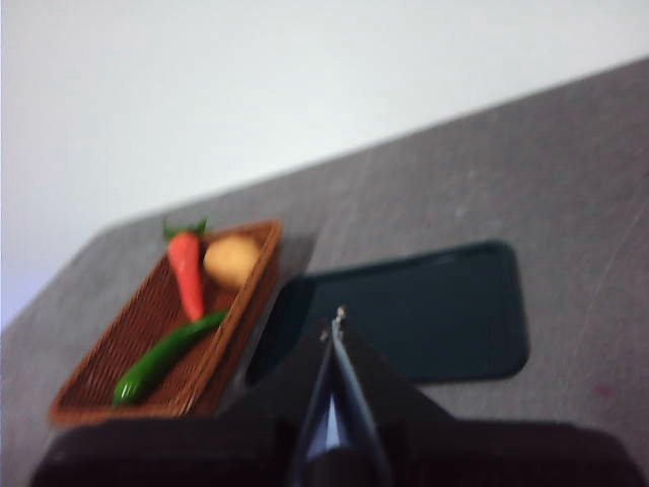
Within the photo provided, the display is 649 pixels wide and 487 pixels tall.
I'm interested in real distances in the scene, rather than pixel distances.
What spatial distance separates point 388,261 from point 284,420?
45.1 centimetres

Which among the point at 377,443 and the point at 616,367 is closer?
the point at 377,443

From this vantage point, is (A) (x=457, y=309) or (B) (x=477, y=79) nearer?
(A) (x=457, y=309)

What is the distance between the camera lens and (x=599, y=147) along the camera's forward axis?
52.5cm

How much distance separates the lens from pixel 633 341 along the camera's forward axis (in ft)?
1.093

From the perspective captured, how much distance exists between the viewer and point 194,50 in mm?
769

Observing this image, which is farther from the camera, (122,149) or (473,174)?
(122,149)

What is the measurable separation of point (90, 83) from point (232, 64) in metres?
0.285

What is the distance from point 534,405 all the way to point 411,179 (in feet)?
1.272

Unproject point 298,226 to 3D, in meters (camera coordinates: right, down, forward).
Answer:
(-0.051, -0.023, 0.682)

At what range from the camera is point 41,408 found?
592 millimetres

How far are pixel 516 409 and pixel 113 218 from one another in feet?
3.187

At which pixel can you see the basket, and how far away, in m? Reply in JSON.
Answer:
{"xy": [113, 359], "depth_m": 0.531}

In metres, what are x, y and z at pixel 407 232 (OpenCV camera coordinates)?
(0.090, -0.011, 0.553)

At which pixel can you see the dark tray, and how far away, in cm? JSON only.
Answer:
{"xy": [406, 316], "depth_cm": 44.0}

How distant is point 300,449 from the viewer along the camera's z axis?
0.260ft

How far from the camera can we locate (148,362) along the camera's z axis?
1.605ft

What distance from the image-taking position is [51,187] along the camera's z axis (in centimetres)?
101.3

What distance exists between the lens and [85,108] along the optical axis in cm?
87.8
